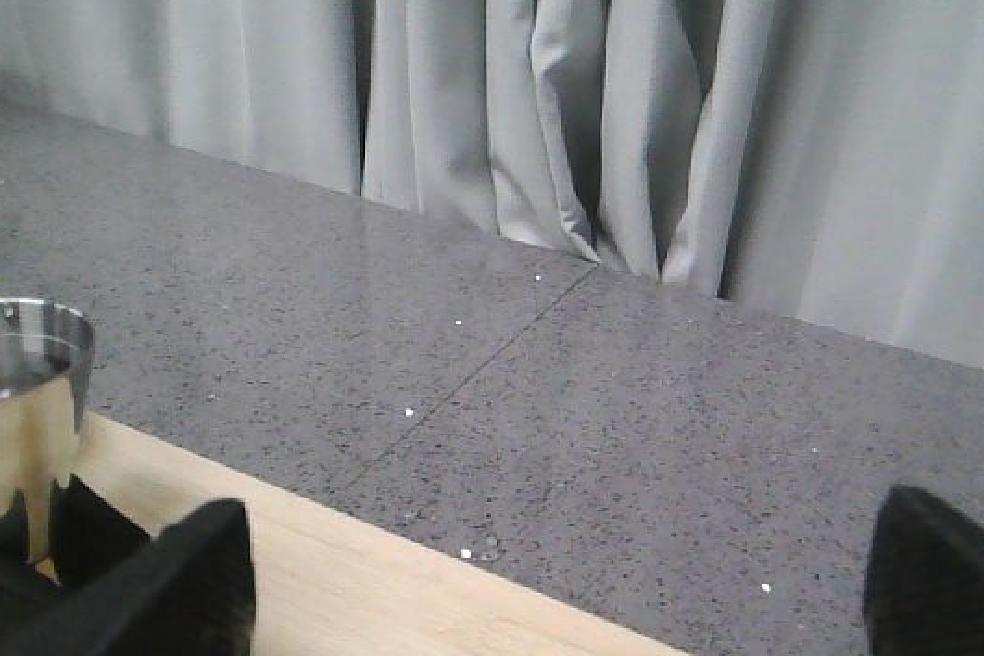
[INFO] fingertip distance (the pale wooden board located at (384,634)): 20 cm
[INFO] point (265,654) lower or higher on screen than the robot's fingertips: lower
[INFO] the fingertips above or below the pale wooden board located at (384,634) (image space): above
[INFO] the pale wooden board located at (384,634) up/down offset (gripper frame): down 13 cm
